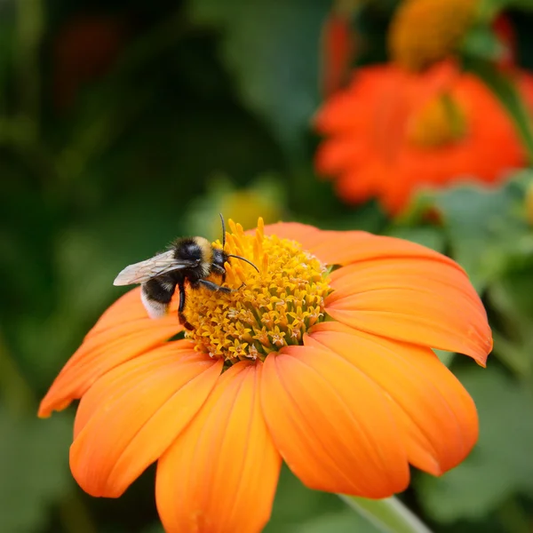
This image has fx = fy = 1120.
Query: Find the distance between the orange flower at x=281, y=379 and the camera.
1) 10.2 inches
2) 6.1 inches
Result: 2)
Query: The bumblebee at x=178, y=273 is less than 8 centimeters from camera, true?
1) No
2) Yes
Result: 1)
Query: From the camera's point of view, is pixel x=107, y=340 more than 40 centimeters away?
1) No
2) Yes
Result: 1)
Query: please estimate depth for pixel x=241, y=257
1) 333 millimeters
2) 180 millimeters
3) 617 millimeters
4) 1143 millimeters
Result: 2)
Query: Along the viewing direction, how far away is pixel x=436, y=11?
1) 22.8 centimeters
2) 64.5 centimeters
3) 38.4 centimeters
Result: 1)
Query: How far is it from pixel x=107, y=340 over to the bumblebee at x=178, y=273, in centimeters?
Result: 1.8 centimeters.
